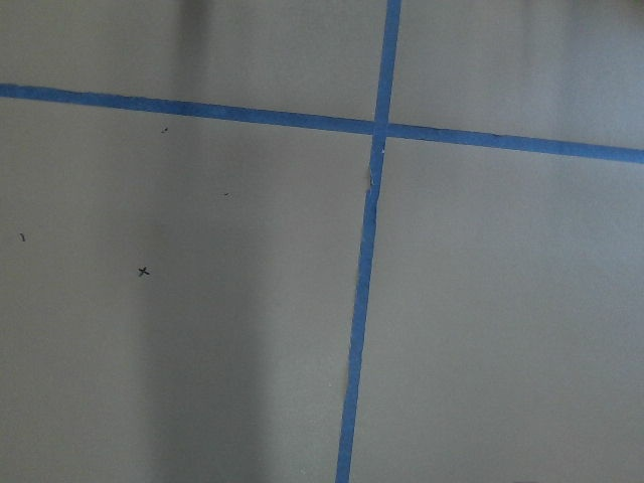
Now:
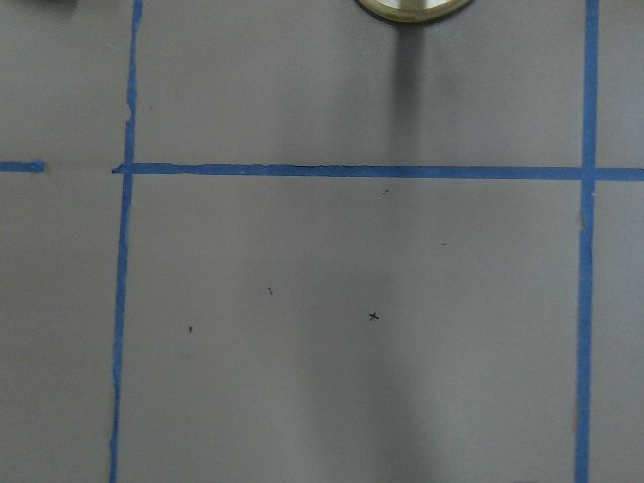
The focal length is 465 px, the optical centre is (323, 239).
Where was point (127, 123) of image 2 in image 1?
out of view
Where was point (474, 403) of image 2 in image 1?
[247, 366]
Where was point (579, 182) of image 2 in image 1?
[370, 137]
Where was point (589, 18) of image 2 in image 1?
out of view
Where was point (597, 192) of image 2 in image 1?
[387, 149]
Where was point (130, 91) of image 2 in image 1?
out of view
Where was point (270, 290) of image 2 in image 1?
[24, 235]
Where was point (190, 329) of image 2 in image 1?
out of view
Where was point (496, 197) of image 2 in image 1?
[285, 146]
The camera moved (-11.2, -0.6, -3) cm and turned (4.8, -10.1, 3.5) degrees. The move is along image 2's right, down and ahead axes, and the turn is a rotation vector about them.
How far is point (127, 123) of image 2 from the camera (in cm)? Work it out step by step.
Same point in image 1: out of view, so can't triangulate
Depth by eye ≈ 44.1 cm
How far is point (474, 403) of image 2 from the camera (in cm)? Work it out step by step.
Same point in image 1: (247, 366)
Lens distortion: small
Without the rotation = (247, 366) rotated by (-4.8, 10.1, -3.5) degrees = (338, 409)
Shift in x = 338 − 474 = -136 px
Pixels from centre = 338 − 323 = 15 px
Depth = (focal length × move right − pixels from centre × move ahead) ÷ shift = (465 × (-11.2) − 15 × (-3)) ÷ (-136) = (-5208 − (-45)) ÷ (-136) = -5163 ÷ (-136) = 38.0 cm
